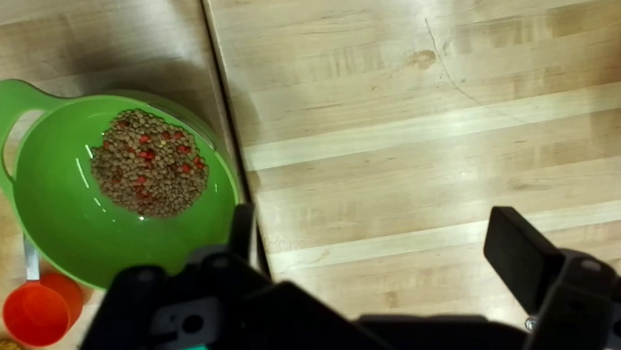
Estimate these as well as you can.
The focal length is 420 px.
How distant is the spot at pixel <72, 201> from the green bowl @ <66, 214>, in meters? 0.013m
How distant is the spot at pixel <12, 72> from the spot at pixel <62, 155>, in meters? 0.090m
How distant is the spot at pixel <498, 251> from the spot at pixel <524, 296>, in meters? 0.021m
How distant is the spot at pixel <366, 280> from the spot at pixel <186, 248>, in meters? 0.211m
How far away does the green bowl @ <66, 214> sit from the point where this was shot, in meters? 0.385m
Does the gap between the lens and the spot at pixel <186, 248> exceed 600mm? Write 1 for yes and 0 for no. 0
